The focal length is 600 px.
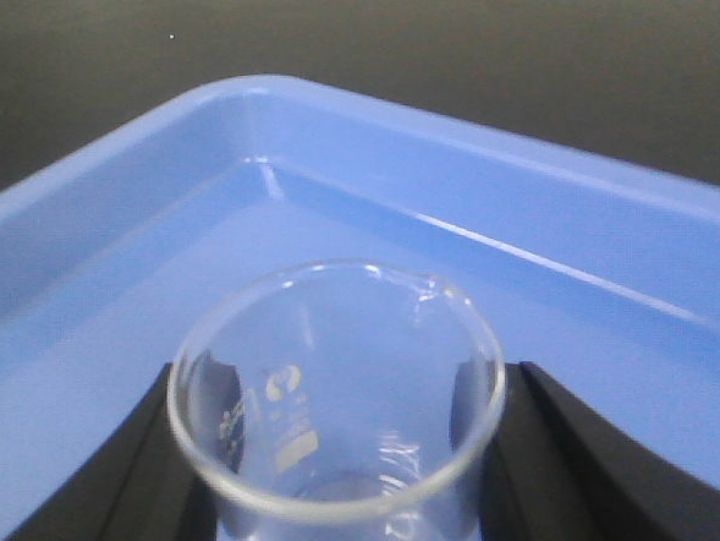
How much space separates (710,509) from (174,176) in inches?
8.49

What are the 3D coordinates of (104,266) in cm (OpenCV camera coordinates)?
(-9.4, -0.2, 22.2)

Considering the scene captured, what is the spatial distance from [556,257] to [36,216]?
17.7 cm

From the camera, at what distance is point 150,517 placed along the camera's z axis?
0.073 metres

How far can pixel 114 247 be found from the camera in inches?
8.86

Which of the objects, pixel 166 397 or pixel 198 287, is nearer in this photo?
pixel 166 397

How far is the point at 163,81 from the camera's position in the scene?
362mm

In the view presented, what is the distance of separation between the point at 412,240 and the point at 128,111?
0.202 metres

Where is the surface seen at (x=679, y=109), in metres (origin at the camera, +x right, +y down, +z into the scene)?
(0.154, -0.078, 0.295)

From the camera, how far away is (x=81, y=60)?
0.397m

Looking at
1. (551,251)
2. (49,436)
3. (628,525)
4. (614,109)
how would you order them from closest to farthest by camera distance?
(628,525), (49,436), (551,251), (614,109)

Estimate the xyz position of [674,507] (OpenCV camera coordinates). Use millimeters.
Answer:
(33, 25, 66)

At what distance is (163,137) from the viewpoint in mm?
234

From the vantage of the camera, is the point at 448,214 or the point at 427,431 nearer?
the point at 427,431

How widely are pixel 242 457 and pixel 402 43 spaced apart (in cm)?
32.3

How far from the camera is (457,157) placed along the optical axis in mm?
213

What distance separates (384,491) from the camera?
5.48 inches

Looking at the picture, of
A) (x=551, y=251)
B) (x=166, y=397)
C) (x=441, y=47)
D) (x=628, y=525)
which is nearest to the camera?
(x=628, y=525)

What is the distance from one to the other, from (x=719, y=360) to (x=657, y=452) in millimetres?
35

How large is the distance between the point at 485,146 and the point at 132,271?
0.136m

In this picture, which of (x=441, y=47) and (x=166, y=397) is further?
(x=441, y=47)

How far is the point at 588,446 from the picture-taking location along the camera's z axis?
80 mm

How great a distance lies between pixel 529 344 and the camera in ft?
0.622
